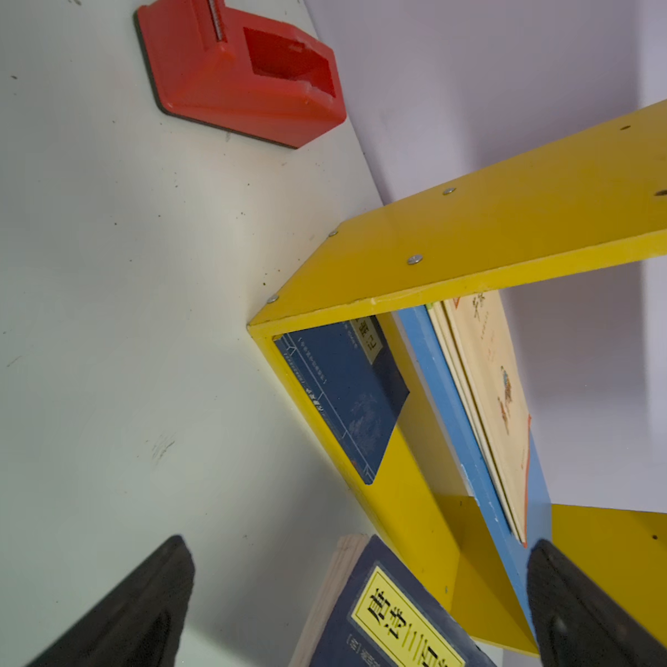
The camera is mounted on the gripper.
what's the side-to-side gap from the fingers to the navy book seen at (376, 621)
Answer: 0.010 meters right.
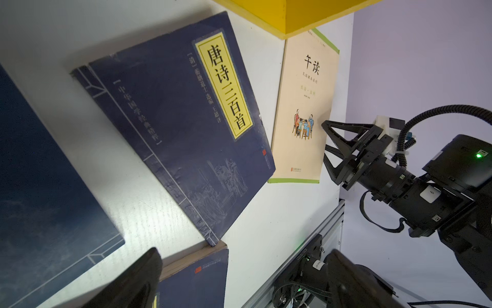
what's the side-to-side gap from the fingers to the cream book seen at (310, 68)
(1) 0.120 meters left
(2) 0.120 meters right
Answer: 2
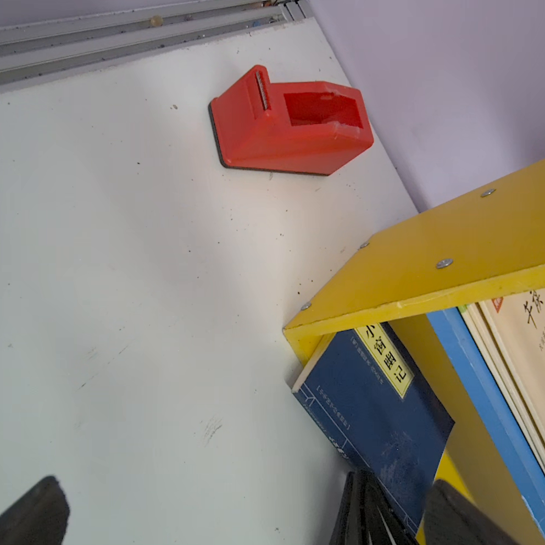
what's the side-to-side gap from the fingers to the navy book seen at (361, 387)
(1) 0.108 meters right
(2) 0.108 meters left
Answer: 1
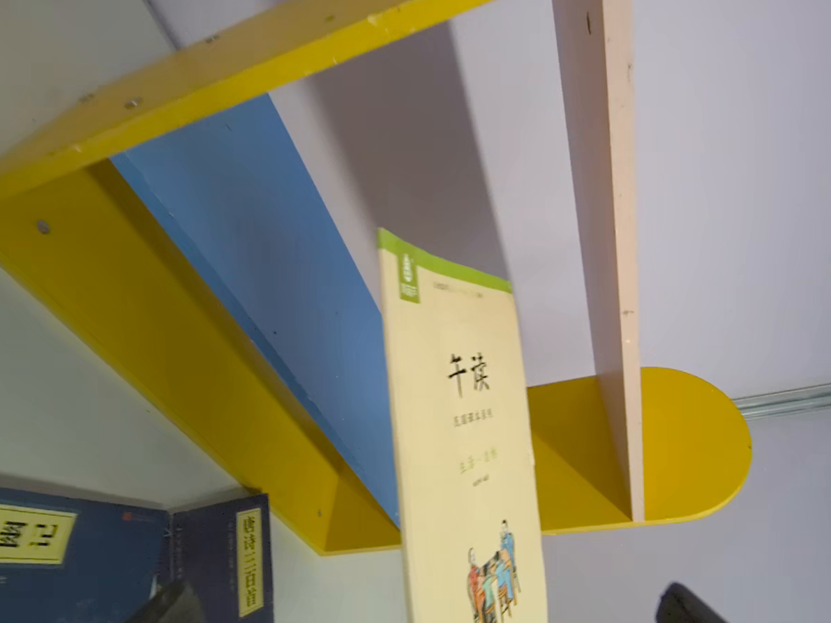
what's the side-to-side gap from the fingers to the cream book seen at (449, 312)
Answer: 0.011 meters right.
